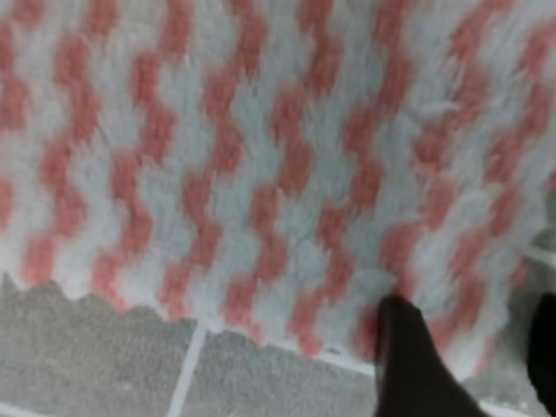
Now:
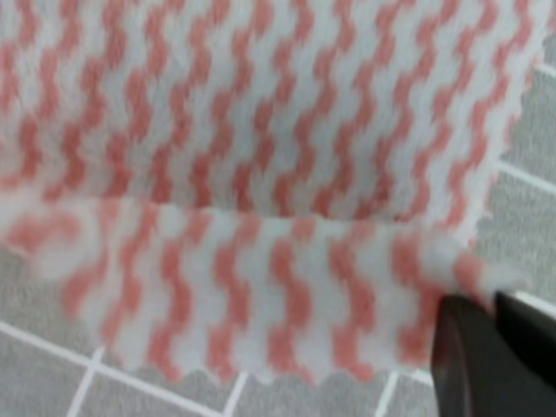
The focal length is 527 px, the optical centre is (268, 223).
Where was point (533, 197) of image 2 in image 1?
out of view
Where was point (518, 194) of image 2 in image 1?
out of view
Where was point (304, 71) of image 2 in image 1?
out of view
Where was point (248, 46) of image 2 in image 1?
out of view
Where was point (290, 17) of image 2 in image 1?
out of view
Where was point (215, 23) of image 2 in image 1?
out of view
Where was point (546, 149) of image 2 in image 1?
out of view
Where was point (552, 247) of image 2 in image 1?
out of view
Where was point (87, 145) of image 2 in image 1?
out of view
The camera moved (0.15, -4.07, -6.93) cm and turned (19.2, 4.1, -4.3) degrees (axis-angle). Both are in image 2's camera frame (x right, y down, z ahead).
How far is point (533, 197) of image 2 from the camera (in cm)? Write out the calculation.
Same point in image 1: out of view, so can't triangulate
Depth by eye: about 19.0 cm
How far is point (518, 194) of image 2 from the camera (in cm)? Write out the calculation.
Same point in image 1: out of view, so can't triangulate
Depth by eye: about 19.0 cm
